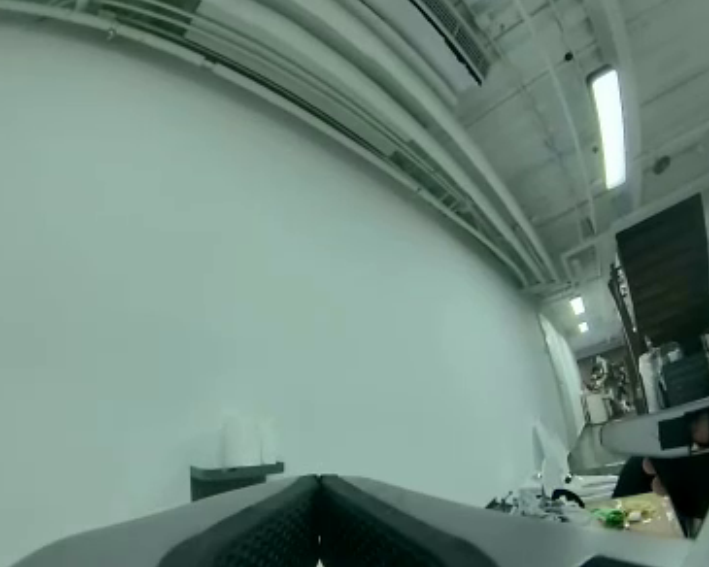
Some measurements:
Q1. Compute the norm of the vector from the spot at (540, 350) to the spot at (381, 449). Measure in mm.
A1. 3515 millimetres

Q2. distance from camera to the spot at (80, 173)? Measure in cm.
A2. 54.5 centimetres

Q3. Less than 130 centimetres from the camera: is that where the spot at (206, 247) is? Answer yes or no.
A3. yes

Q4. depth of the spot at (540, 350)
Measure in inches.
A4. 136.5 inches

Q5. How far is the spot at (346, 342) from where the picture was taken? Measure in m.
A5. 0.948 metres

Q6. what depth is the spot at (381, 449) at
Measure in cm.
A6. 84.6 centimetres

